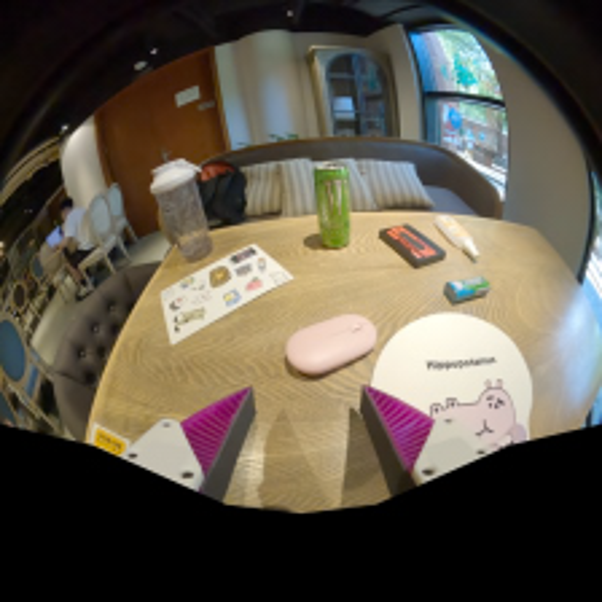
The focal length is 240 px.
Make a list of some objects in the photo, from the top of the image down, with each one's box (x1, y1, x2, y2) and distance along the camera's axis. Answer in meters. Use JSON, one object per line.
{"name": "striped pillow", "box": [357, 159, 433, 210], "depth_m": 1.016}
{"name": "striped pillow", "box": [280, 159, 317, 218], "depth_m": 1.078}
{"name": "striped pillow", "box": [328, 159, 379, 212], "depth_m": 1.028}
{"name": "clear plastic tumbler", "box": [150, 159, 212, 261], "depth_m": 0.343}
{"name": "striped pillow", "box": [242, 161, 282, 218], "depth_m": 1.178}
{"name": "black backpack", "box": [196, 161, 247, 226], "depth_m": 1.101}
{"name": "green drink can", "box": [314, 164, 349, 247], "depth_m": 0.329}
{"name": "white chair", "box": [108, 183, 137, 242], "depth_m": 2.274}
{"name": "white tube", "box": [435, 215, 478, 261], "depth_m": 0.406}
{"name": "black and red box", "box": [379, 223, 446, 269], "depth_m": 0.373}
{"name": "sticker sheet", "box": [161, 245, 293, 344], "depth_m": 0.366}
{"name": "white round hippo mat", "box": [371, 312, 532, 446], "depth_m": 0.210}
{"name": "pink oval case", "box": [285, 314, 376, 376], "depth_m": 0.242}

